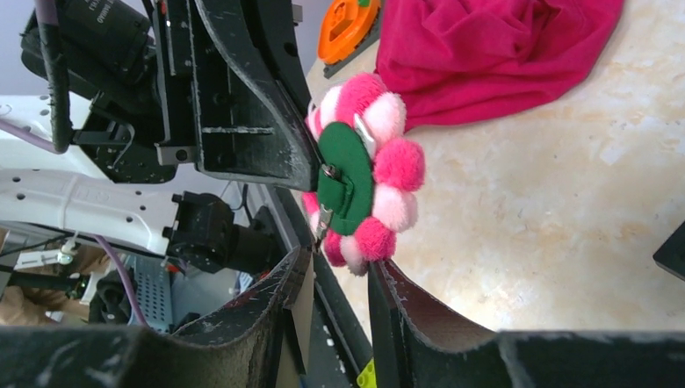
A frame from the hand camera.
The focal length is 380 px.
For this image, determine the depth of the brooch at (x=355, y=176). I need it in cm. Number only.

13.0

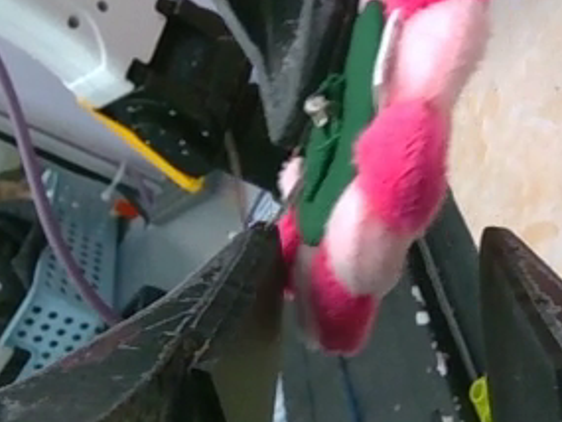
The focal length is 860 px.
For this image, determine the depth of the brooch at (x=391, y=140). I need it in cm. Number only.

11.3

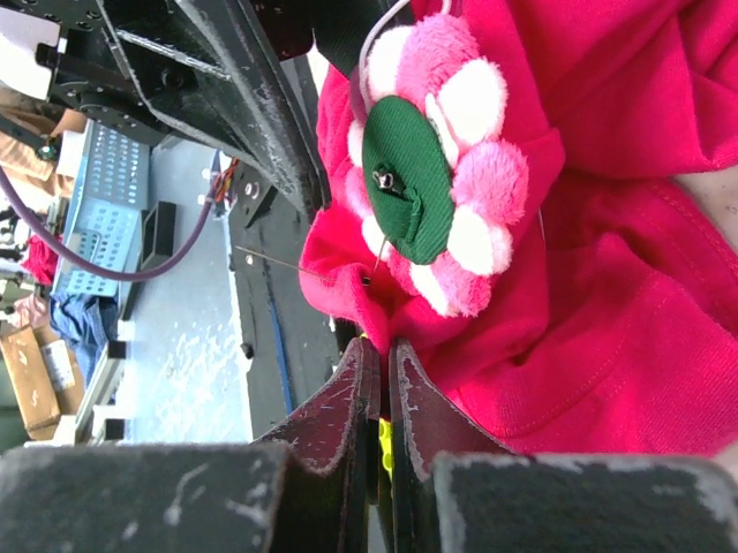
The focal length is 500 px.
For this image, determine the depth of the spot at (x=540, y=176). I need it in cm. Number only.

11.2

